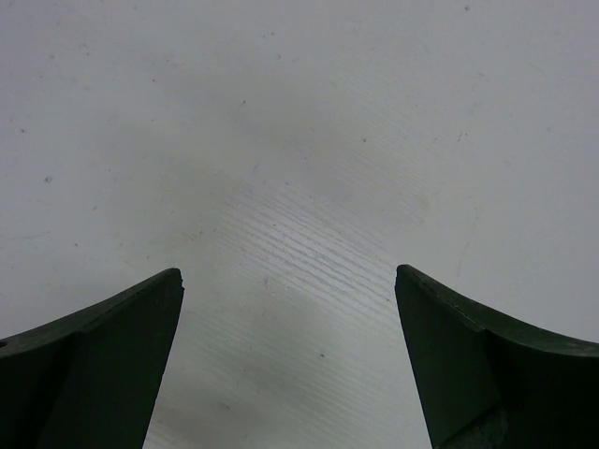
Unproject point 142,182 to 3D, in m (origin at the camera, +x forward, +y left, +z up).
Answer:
(0.228, 0.098, 0.027)

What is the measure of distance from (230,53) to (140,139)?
0.283ft

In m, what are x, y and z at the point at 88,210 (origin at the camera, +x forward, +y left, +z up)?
(0.220, 0.127, 0.010)

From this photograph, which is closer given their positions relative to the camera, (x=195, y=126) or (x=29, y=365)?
(x=29, y=365)

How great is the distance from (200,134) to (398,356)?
0.190m

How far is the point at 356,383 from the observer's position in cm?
22.5

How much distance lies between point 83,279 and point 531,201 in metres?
0.305

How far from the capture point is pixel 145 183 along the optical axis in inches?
8.99

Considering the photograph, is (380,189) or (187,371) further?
(380,189)

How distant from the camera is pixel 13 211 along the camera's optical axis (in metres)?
0.213

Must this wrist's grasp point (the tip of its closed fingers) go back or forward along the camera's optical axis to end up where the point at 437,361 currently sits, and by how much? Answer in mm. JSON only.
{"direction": "back", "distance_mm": 47}

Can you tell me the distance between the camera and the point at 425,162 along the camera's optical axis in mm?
262

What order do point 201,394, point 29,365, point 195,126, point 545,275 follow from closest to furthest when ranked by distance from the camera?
1. point 29,365
2. point 201,394
3. point 195,126
4. point 545,275

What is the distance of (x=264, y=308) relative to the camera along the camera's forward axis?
22.5 centimetres

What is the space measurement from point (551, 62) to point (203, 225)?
30.6cm

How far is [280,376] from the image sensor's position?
0.719 feet

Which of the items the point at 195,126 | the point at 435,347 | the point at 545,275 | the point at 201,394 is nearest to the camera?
the point at 435,347

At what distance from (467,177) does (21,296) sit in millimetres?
293

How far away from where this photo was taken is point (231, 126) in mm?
244

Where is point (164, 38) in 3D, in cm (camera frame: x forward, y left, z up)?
(24.9, 9.3, 12.8)

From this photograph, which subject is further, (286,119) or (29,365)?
(286,119)

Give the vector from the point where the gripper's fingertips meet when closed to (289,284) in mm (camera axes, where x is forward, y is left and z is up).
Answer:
(81, 2, -17)

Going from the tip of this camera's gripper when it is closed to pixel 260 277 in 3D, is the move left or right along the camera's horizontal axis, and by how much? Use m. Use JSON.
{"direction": "left", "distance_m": 0.020}

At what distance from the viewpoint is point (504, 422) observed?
69 millimetres

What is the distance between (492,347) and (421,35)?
0.278 m

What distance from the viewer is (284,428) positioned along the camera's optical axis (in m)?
0.214

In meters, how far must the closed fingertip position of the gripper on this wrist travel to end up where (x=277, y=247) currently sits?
0.085
